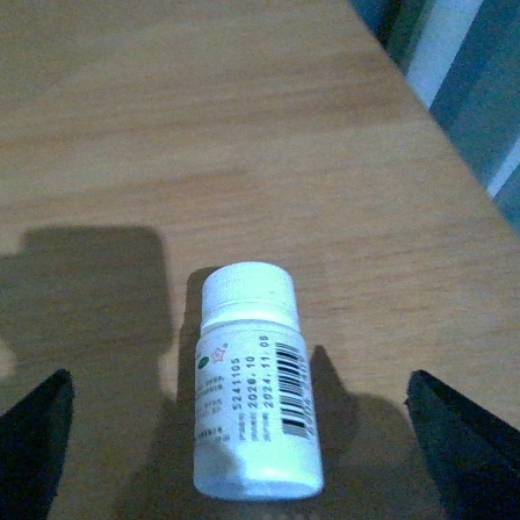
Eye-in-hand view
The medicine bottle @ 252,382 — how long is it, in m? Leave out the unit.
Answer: 0.063
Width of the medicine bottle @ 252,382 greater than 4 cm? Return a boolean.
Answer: false
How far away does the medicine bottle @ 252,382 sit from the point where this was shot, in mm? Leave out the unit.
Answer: 111
